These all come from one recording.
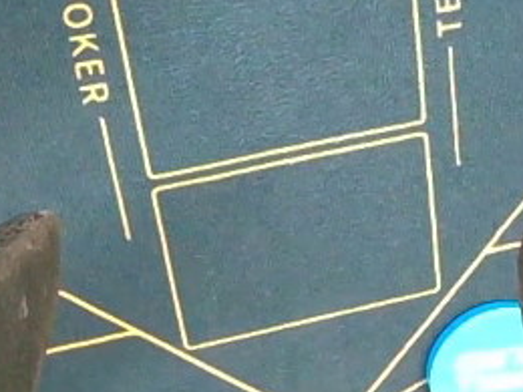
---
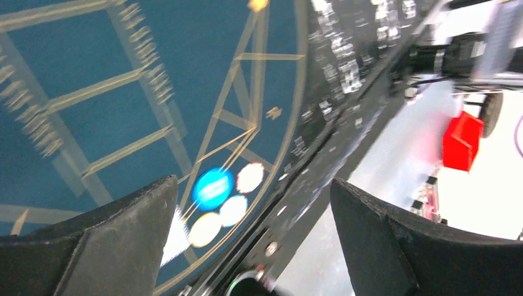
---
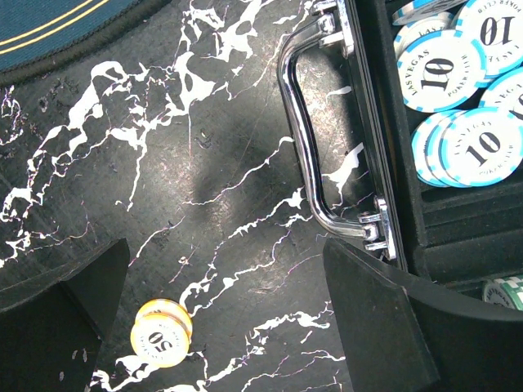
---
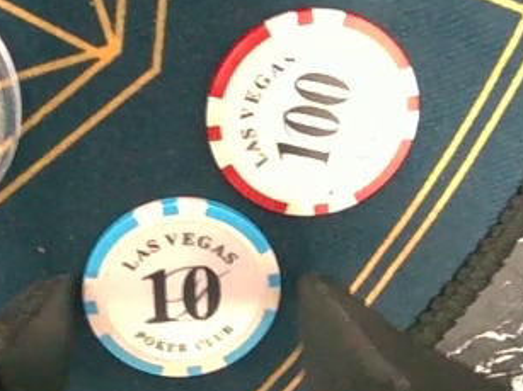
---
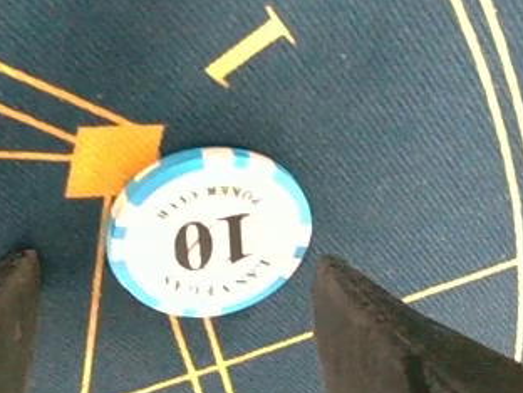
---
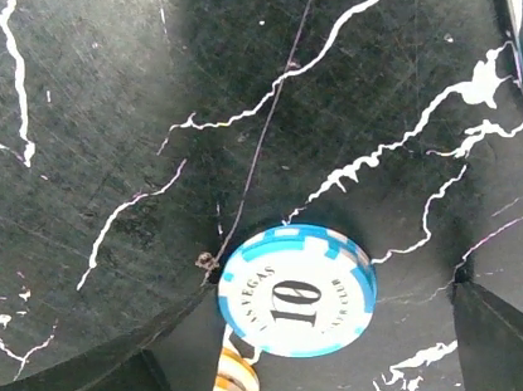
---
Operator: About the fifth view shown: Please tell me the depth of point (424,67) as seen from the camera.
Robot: 14.1cm.
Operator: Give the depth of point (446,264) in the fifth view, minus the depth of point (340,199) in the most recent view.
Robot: 4.0cm.
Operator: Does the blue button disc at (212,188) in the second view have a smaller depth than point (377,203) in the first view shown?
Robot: No.
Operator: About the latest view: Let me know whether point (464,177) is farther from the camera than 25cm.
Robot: No.
